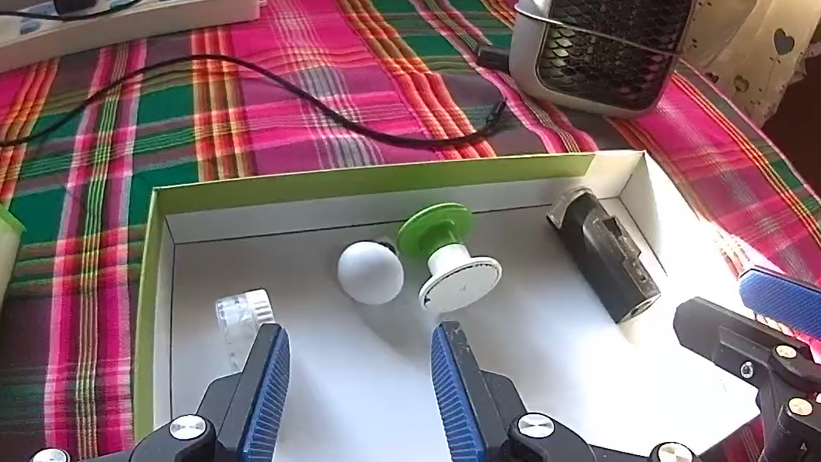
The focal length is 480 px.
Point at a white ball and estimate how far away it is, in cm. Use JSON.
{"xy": [370, 273], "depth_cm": 17.7}
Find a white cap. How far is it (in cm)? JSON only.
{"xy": [263, 305], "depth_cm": 15.7}
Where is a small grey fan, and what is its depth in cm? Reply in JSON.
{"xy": [605, 15], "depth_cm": 24.1}
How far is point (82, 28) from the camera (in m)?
0.302
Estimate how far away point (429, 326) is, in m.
0.184
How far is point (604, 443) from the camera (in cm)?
15.2
